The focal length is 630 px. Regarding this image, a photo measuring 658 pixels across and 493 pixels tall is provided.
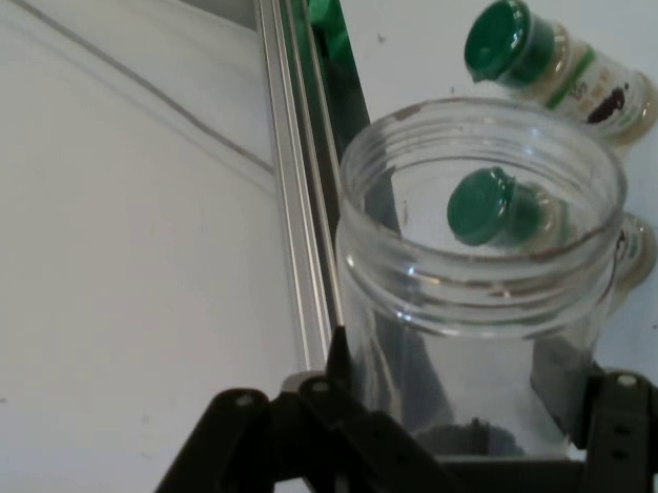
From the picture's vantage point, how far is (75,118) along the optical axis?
66.7 centimetres

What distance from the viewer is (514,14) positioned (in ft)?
0.924

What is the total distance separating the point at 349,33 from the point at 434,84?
173mm

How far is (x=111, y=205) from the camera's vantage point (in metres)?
0.629

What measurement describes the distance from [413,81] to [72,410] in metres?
0.378

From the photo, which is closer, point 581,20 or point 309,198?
point 581,20

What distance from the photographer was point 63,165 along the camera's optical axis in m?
0.625

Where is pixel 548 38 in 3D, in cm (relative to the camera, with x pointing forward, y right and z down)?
(28.6, 9.8, -9.3)

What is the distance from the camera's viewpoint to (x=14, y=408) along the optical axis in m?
0.479

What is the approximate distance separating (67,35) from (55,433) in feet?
1.509

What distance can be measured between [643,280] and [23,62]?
628 mm

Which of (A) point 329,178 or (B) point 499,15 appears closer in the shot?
(B) point 499,15

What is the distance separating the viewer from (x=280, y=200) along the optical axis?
73.5 centimetres

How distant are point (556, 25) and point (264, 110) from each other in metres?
0.580

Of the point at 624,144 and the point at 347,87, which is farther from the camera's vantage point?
the point at 347,87

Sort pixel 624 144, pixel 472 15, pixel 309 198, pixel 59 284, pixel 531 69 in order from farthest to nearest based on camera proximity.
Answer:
pixel 309 198 > pixel 59 284 > pixel 472 15 > pixel 624 144 > pixel 531 69

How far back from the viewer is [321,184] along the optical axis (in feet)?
2.227

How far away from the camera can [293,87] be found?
0.766 meters

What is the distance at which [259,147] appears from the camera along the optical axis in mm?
788

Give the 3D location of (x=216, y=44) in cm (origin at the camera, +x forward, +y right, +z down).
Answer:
(86.2, -15.2, -27.3)

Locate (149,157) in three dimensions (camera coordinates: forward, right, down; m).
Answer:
(0.690, -0.194, -0.097)

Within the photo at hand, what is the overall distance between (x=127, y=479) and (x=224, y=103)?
478mm

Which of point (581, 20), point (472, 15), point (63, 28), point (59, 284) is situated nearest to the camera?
point (581, 20)
